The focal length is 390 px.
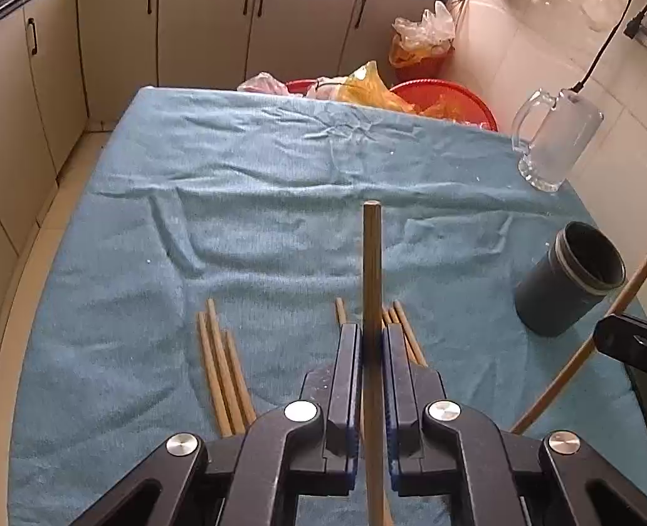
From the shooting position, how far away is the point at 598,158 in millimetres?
596

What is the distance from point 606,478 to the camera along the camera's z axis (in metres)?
0.049

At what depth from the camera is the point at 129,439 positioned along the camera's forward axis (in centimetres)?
23.1

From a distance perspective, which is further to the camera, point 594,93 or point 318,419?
point 594,93

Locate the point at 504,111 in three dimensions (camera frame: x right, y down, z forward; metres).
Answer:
(0.482, -0.407, 0.901)

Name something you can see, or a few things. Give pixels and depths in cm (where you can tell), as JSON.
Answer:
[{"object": "dark grey holder", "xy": [570, 282], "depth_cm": 29.5}, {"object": "blue cloth", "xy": [251, 207], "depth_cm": 38.6}, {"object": "wooden chopstick", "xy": [371, 269]}]

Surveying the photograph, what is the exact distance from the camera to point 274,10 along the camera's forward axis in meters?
1.176

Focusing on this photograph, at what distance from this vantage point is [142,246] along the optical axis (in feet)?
1.090

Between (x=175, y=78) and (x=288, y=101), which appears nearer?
(x=288, y=101)

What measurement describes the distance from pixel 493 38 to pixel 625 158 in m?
0.608

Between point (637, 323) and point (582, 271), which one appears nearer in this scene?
point (637, 323)

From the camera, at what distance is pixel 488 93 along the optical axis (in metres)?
0.965

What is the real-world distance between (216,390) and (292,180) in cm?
24.6

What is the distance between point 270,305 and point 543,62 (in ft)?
2.813

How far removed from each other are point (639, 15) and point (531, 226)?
487 mm

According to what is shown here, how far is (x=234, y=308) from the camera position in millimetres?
315

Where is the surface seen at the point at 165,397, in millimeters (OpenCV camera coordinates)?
(-119, 100, 258)

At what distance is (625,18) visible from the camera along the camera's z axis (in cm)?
44.5
